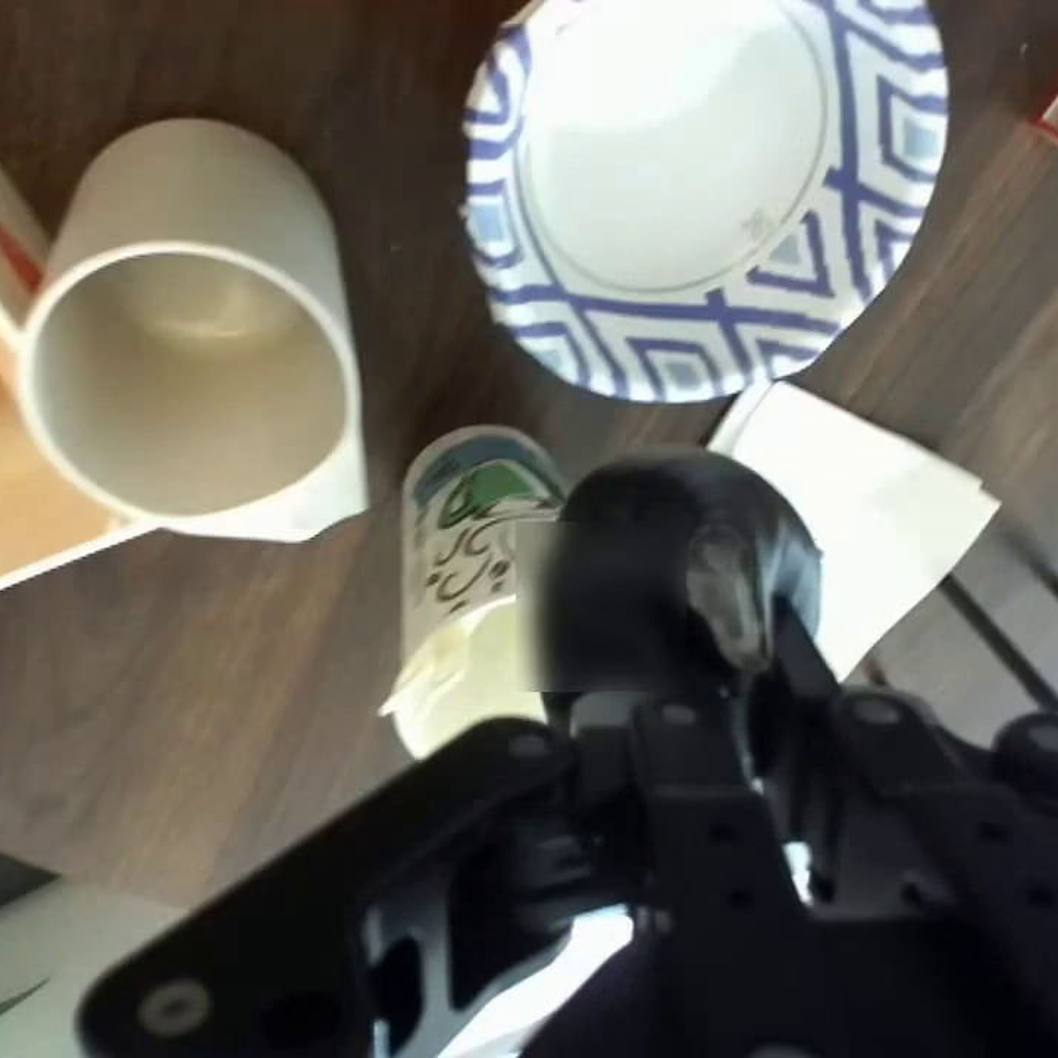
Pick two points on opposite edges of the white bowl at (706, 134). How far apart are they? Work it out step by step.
Physical size: about 14.1 cm
Edge pixels: (468, 201), (929, 201)
Apparent size = 929 - 468 = 461 px
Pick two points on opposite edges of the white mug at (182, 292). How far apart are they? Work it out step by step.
Physical size: about 11.7 cm
Edge pixels: (170, 120), (199, 533)
Apparent size = sqrt((199 - 170)^2 + (533 - 120)^2) = 414 px
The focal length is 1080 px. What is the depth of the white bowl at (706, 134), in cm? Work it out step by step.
Depth = focal length * physical size / apparent size = 1080 * 14.1 / 461 = 33.0 cm
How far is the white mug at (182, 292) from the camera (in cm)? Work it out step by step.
Depth = focal length * physical size / apparent size = 1080 * 11.7 / 414 = 30.5 cm
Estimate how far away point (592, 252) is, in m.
0.36
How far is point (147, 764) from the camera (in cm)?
48.3
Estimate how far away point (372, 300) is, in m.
0.36
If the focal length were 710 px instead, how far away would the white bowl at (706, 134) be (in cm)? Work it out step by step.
Depth = focal length * physical size / apparent size = 710 * 14.1 / 461 = 21.7 cm
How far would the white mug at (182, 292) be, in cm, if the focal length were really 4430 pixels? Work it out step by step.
Depth = focal length * physical size / apparent size = 4430 * 11.7 / 414 = 125.2 cm
